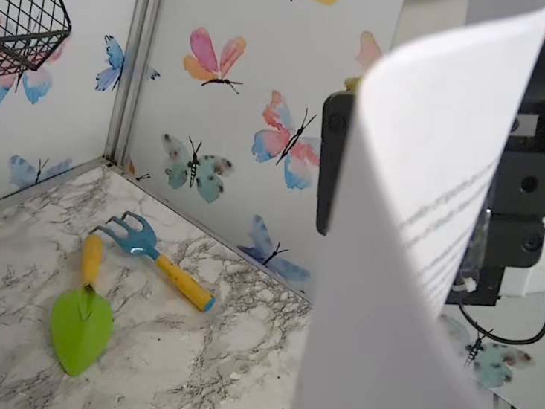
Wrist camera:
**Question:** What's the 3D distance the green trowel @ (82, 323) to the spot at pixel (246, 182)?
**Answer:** 0.401 m

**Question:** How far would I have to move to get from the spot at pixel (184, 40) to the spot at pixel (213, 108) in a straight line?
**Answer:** 0.115 m

